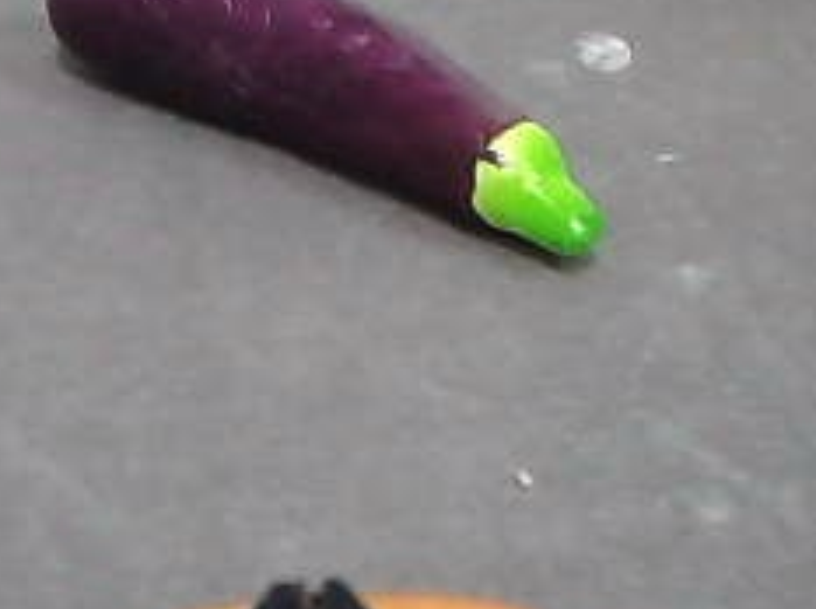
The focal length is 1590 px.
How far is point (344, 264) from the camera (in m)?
0.364
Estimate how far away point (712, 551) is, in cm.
29.0
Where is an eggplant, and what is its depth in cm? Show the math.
Pixel: (190, 22)
Edge pixels: (306, 156), (363, 9)
Span in pixels = √((363 − 306)² + (156 − 9)²) = 158 px
Physical span ≈ 3.8 cm
Depth = focal length × physical span ÷ span in pixels = 1590 × 3.8 ÷ 158 = 38.2 cm
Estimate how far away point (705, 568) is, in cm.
28.7
